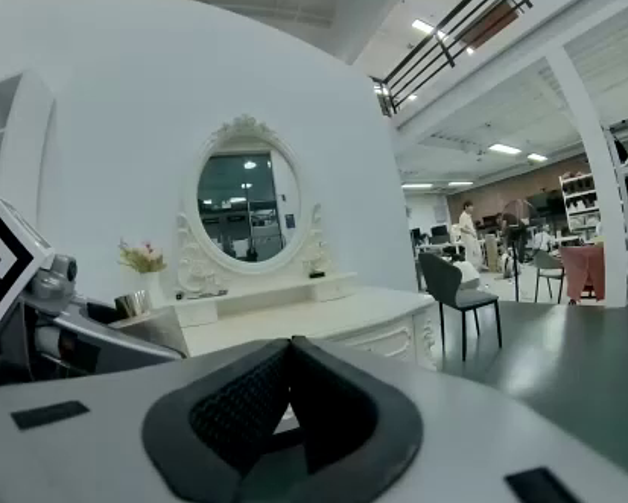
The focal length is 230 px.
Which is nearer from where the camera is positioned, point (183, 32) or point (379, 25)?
point (183, 32)

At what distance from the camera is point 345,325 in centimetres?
62.1

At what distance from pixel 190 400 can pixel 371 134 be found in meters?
1.43

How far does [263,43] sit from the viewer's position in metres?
0.95

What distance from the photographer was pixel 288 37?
1.02m

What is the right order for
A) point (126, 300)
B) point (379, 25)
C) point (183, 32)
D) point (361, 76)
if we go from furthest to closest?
point (379, 25), point (361, 76), point (183, 32), point (126, 300)

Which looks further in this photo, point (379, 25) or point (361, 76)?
point (379, 25)

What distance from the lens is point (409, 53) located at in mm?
2673

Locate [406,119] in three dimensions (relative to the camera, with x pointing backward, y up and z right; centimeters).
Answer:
(-301.1, 193.7, 143.1)

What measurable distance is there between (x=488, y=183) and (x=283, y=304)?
5630 mm

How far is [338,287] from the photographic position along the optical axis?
2.987 ft

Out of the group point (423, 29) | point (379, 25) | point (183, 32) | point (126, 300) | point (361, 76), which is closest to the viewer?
point (126, 300)

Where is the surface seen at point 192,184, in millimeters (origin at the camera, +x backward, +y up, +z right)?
(-829, 266, -494)

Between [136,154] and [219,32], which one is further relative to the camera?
[219,32]

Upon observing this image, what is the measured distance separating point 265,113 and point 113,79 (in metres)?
0.75

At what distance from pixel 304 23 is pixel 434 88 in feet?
10.01

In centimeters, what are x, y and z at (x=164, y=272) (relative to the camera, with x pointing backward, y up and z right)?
(-78.1, -9.4, -56.7)

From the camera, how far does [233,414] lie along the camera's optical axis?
2.80 inches

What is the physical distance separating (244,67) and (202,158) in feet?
1.84

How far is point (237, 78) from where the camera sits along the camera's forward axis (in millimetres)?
893

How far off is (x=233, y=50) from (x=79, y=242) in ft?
3.80

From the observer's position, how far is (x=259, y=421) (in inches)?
3.40

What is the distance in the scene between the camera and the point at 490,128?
10.557 feet
